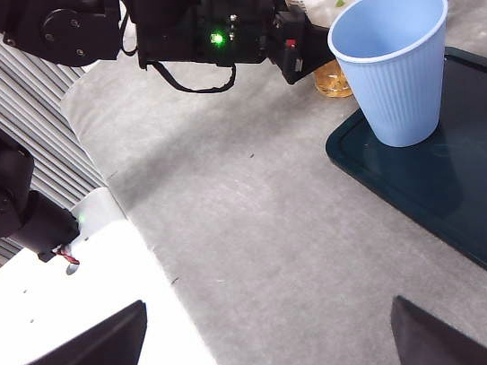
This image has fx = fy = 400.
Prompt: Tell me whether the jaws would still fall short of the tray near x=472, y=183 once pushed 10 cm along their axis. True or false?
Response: True.

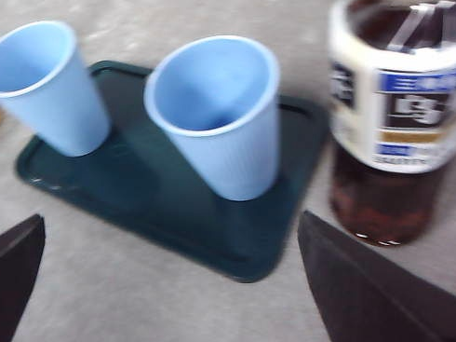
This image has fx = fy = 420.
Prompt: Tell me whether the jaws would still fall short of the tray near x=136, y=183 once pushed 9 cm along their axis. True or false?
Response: True.

